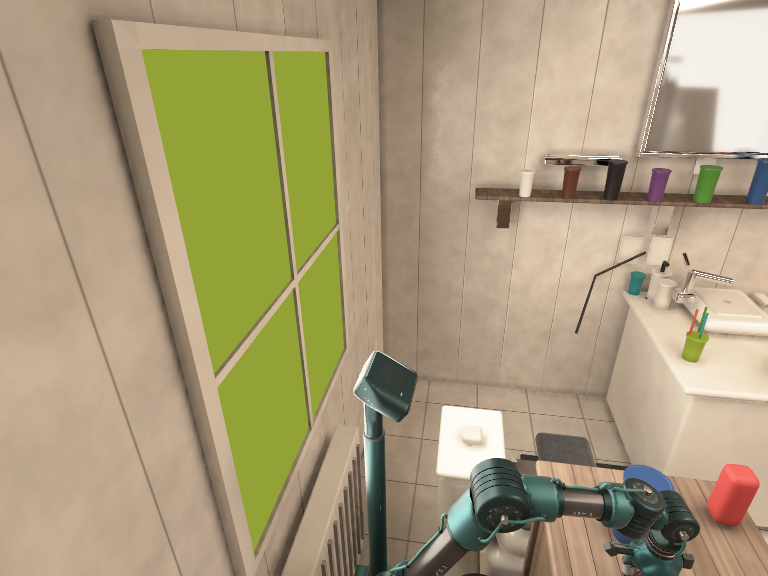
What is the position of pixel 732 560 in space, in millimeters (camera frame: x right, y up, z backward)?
(892, -697, -1179)

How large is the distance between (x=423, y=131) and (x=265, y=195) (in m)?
1.733

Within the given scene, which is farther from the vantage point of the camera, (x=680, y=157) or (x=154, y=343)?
(x=680, y=157)

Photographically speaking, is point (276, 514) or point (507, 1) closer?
point (276, 514)

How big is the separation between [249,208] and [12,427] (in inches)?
25.59

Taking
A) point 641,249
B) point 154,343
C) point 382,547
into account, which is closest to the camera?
point 154,343

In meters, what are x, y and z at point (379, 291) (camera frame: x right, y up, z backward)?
(-0.030, -0.023, -3.083)

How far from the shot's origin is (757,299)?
8.709 feet

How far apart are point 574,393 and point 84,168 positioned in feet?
10.928

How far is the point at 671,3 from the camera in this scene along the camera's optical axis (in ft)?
7.192

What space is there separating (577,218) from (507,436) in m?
1.425

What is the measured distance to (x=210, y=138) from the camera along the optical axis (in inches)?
35.42

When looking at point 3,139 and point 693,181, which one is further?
point 693,181

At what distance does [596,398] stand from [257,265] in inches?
114.46

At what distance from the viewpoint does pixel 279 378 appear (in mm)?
1341

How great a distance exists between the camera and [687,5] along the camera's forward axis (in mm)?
2164

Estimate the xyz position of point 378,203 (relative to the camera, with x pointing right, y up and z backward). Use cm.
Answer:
(-3.4, 52.1, -283.8)

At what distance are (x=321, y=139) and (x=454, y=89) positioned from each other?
127.9cm

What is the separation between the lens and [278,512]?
1.367 metres

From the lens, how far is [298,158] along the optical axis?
1.377 m

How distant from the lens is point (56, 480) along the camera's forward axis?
2.040ft

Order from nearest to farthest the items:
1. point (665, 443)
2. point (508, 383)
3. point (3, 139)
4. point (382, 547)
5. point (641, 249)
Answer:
point (3, 139), point (382, 547), point (665, 443), point (641, 249), point (508, 383)

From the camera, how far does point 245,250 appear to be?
1.077 meters
